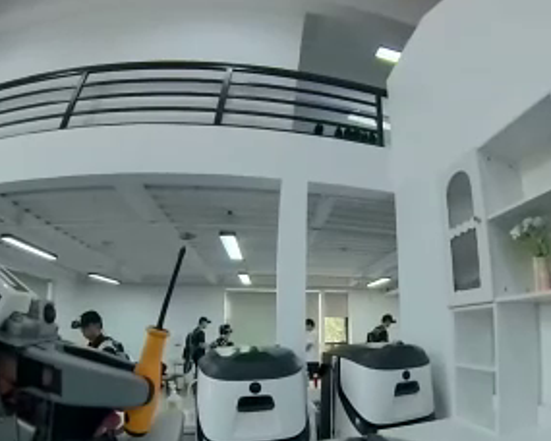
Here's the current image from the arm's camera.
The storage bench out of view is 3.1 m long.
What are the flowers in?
The flowers are in a vase on a shelf at the right.

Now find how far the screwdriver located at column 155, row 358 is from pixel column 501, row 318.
1.06 m

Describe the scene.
A gripper at the left is next to a screwdriver with an orange handle, in a large white room with a railed upper level. Two white machines with dark tops stand in the middle, with several people in dark caps behind them. White shelving with a vase of flowers is on the right.

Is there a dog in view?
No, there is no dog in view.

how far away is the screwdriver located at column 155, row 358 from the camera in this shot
0.23 m

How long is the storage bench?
The storage bench is 3.1 m long.

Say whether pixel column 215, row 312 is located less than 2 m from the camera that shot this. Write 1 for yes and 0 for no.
0

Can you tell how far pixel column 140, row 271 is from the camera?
5.89 m

